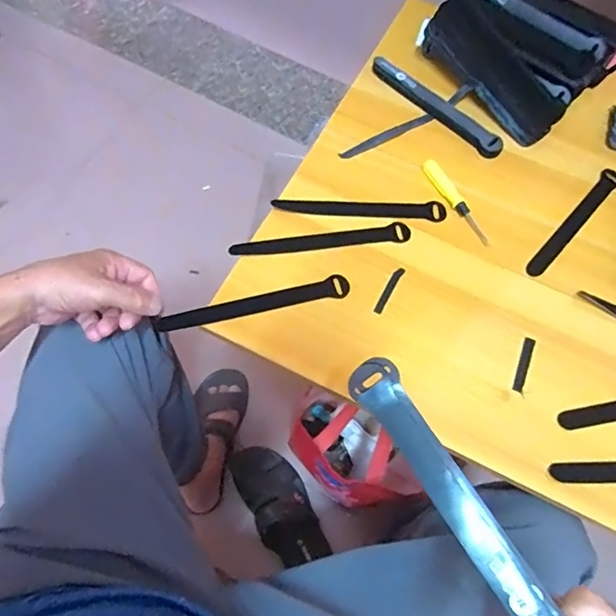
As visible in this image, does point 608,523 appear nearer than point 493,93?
Yes

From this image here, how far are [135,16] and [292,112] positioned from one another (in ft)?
1.737

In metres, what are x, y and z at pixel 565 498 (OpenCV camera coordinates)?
(0.235, 0.174, 0.457)

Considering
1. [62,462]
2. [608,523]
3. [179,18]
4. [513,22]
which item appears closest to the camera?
[608,523]

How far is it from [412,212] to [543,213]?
0.156 metres

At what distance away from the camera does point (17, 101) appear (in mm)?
1256

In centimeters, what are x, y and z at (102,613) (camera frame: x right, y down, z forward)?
(-15.4, 22.8, 37.5)

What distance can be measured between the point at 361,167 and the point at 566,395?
0.336 meters

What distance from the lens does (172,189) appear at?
1196 millimetres

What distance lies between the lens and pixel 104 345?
0.526 m

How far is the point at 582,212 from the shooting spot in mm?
589

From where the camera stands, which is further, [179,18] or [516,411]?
[179,18]

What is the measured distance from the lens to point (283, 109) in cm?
128.4

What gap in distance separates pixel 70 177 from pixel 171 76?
0.378 metres

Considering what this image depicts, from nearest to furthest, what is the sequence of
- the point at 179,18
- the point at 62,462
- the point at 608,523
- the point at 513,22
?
the point at 608,523, the point at 62,462, the point at 513,22, the point at 179,18

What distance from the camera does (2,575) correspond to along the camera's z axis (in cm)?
44.9

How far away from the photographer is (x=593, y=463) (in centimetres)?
46.9

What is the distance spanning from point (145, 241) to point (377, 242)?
76.3cm

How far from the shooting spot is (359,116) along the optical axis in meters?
0.626

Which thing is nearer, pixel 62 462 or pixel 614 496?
pixel 614 496

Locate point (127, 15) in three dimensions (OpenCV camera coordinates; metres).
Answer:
(-0.492, -0.798, 1.369)

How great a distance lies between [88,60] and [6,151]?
332mm

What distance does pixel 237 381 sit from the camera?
0.971 m
